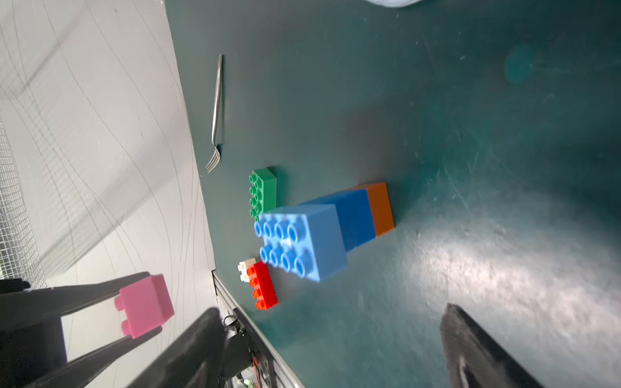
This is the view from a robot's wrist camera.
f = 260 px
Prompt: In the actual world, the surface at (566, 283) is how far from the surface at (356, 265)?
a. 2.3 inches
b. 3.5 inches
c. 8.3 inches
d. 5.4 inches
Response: d

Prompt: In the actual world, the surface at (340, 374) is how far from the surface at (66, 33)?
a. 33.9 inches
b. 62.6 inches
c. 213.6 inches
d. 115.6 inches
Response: a

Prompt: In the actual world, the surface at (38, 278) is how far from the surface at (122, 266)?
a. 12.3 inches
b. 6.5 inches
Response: b

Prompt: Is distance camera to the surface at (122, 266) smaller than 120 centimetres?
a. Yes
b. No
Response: a

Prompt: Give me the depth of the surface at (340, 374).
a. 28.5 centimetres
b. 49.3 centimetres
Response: a

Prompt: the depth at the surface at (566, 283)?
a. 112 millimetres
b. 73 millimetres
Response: a

